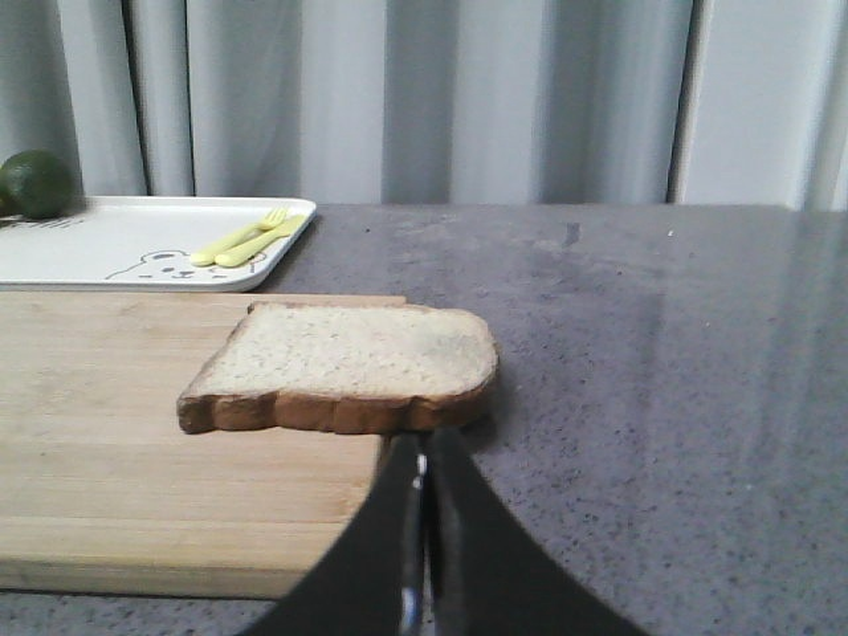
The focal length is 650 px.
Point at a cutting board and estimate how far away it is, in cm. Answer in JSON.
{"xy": [125, 504], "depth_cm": 24.4}
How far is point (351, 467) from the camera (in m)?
0.26
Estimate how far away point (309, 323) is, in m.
0.35
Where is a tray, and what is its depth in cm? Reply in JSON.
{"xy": [127, 244], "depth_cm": 59.2}
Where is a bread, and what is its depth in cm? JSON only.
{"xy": [407, 367], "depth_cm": 30.7}
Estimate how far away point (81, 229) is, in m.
0.63
